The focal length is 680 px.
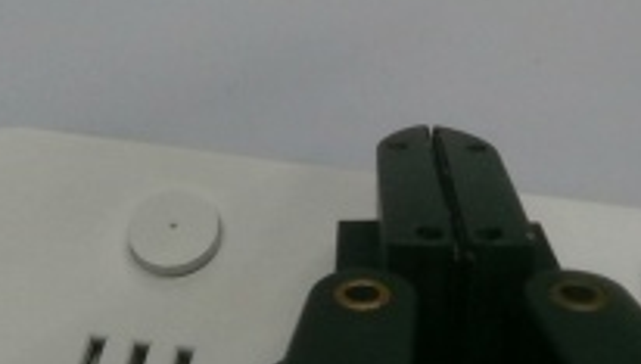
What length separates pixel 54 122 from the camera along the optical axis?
16.2cm

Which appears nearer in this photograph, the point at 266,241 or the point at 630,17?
the point at 266,241

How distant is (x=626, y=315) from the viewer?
6.5 cm

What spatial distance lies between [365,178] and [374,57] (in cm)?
7.3

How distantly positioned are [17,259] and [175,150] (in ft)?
0.099

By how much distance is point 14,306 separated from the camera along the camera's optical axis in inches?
4.06

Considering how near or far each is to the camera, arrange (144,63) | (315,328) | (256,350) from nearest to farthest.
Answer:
1. (315,328)
2. (256,350)
3. (144,63)

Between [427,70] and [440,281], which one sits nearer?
[440,281]

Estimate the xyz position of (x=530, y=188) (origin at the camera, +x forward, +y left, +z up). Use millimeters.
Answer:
(157, -50, -1)

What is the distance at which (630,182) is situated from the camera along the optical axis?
0.522ft

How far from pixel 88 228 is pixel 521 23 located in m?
0.132

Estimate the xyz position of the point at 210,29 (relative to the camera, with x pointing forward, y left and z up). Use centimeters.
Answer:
(18.1, 2.9, 4.1)

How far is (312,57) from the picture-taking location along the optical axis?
0.177m

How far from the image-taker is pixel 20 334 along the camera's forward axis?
10.1 centimetres

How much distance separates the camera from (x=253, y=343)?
101 millimetres

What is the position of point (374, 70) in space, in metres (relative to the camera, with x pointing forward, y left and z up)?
(0.175, -0.014, 0.029)

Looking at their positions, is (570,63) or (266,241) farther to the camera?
(570,63)

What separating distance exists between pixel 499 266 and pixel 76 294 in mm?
64

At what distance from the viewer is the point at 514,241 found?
0.075m

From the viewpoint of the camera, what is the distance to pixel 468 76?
6.92 inches

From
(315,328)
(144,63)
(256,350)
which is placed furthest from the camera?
(144,63)
